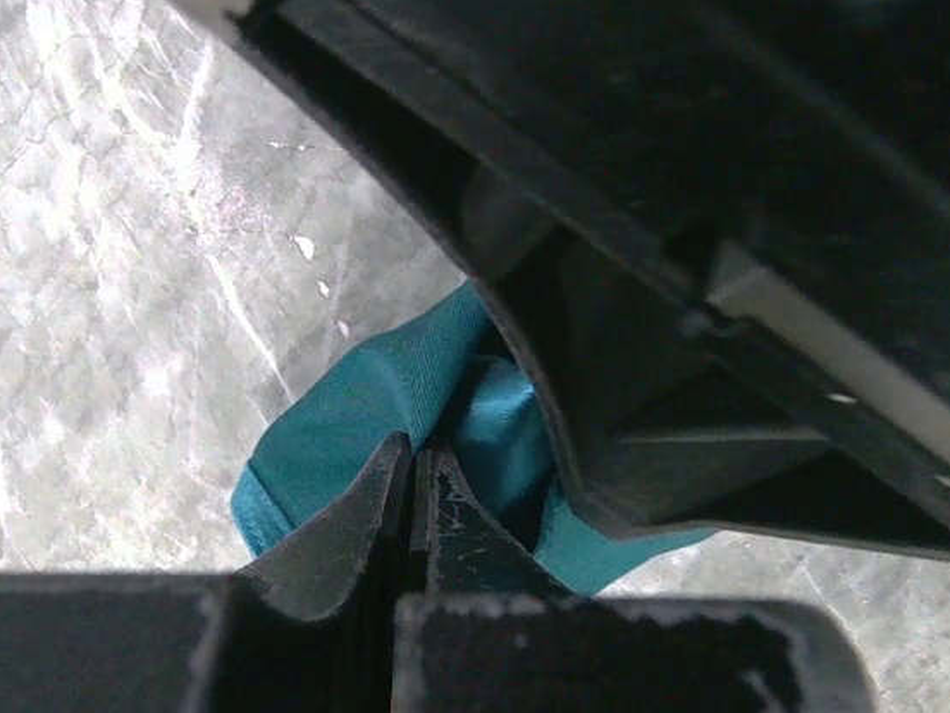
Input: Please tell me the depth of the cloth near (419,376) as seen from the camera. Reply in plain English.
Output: The camera's distance to the cloth comes out to 5.5 inches.
